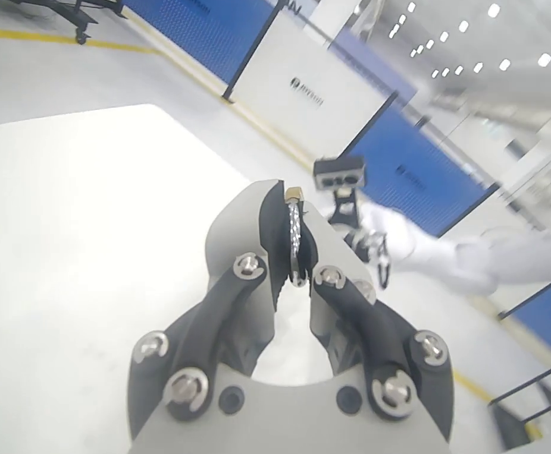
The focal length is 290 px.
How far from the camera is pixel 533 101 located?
4.816 metres

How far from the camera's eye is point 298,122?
311.9 centimetres

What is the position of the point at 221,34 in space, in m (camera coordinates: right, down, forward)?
(-0.574, -2.019, 2.852)

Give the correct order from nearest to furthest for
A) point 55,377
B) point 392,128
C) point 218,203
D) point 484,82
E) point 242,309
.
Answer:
1. point 242,309
2. point 55,377
3. point 218,203
4. point 392,128
5. point 484,82

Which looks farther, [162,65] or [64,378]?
[162,65]

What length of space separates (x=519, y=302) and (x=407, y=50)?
5537mm

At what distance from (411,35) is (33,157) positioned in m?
7.499

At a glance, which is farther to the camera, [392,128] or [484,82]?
[484,82]

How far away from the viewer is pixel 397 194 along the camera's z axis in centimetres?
319.3

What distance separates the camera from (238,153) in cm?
250.9

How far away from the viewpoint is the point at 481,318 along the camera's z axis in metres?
3.282

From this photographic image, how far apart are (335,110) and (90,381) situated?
311.1 centimetres

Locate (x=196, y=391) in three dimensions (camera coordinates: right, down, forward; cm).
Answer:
(-1.8, 3.6, 6.6)

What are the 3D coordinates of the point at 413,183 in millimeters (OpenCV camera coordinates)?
(1555, -489, 3079)

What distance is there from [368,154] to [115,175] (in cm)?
298.8

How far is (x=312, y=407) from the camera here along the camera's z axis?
6.3cm

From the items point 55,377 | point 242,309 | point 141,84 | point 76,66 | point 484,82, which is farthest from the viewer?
point 484,82

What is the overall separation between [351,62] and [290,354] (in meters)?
2.983

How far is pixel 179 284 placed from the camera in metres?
0.429

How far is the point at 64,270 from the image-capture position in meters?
0.344

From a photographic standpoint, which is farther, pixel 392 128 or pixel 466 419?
pixel 392 128

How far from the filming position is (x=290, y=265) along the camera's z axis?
123mm

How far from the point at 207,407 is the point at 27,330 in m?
0.321
